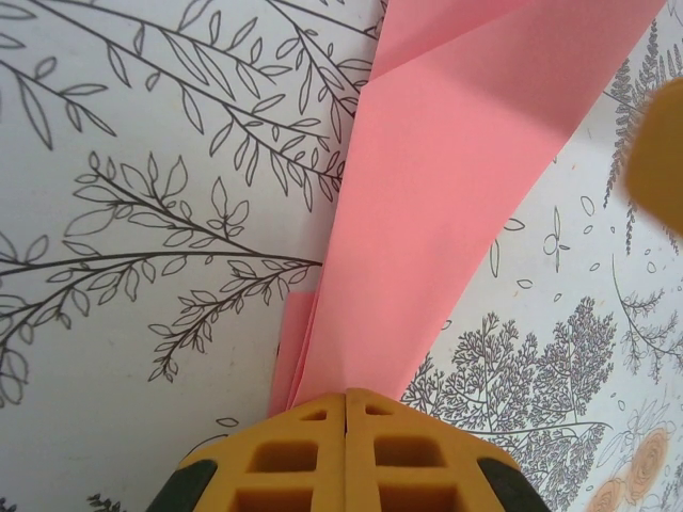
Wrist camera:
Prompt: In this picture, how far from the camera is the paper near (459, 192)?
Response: 10.1 cm.

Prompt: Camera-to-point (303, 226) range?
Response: 8.2 cm.

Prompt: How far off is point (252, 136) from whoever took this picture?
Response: 7.3 cm.

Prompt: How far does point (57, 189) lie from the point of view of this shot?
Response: 6.0 cm.

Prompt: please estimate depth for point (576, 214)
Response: 13.1 cm.

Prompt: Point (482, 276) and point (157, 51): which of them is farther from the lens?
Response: Point (482, 276).

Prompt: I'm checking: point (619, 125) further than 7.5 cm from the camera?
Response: Yes.

